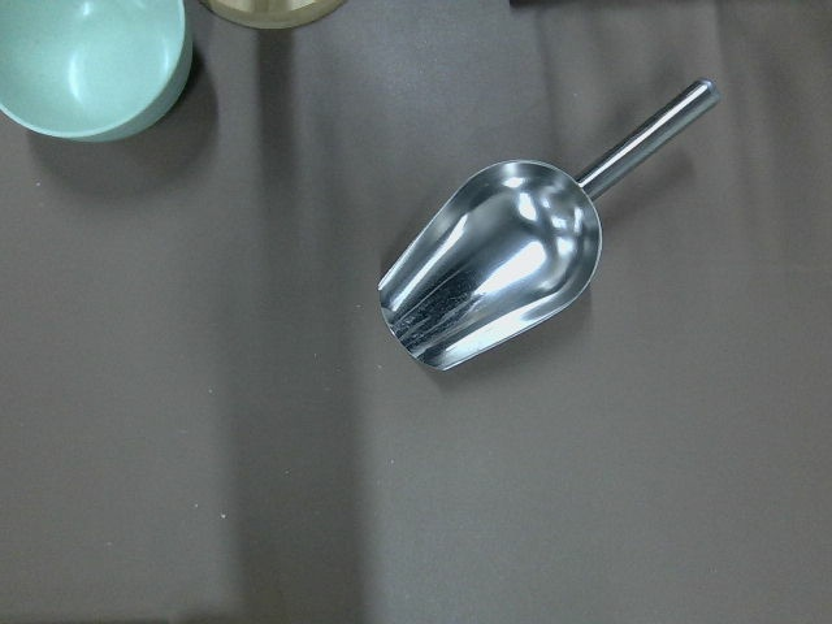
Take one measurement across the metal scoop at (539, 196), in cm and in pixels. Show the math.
True size ~ 7.9 cm
Endpoints: (506, 162), (598, 255)
Apparent size = sqrt((598 - 506)**2 + (255 - 162)**2) = 131 px
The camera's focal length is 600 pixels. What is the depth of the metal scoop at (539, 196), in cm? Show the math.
Distance = focal length * true size / apparent size = 600 * 7.9 / 131 = 36.2 cm
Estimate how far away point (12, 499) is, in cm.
40.4
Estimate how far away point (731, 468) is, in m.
0.388
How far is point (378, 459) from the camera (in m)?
0.397
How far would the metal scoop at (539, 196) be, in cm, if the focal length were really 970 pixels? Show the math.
Distance = focal length * true size / apparent size = 970 * 7.9 / 131 = 58.5 cm
